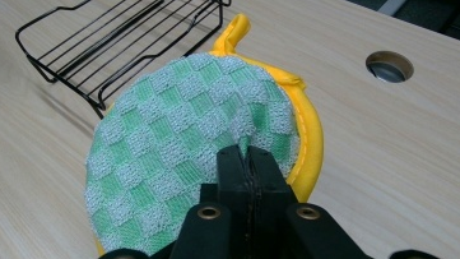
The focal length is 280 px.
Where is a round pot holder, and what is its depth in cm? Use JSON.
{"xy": [190, 152], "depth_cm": 11.8}
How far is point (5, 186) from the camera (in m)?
0.26
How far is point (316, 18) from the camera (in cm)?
35.5
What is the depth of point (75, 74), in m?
0.33
